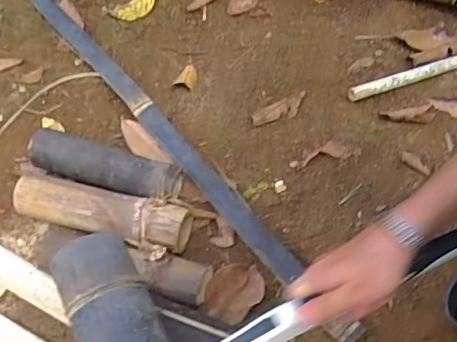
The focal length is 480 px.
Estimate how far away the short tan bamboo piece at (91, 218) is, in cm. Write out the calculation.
Edges: (13, 190), (190, 233)
Real span ≈ 26.6 cm
Apparent span = √((190 − 13)² + (233 − 190)²) = 182 px
Depth = focal length × real span ÷ apparent span = 480 × 26.6 ÷ 182 = 70.2 cm
